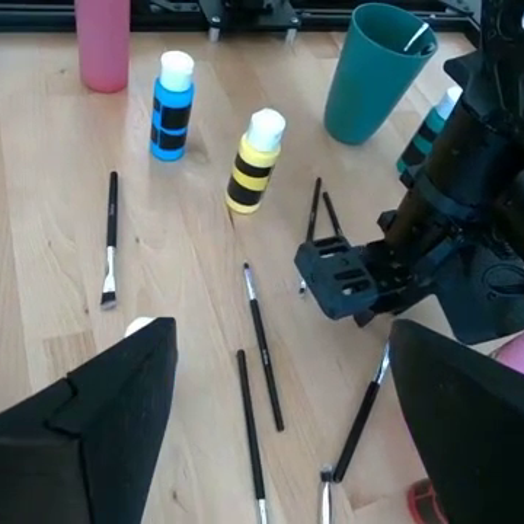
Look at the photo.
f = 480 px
[request] From the camera's view, to reach the pink paint bottle at <95, 31>, which way must the small yellow-and-black bottle at <261, 143> travel horizontally?
[reply] left
[request] Should the small yellow-and-black bottle at <261, 143> go down or up in the frame in order to reach the pink paint bottle at <95, 31>?
[reply] up
[request] Looking at this image, if the gripper moves 0.3 metres forward, will the fingertips stop short of the pink paint bottle at <95, 31>?
[reply] yes
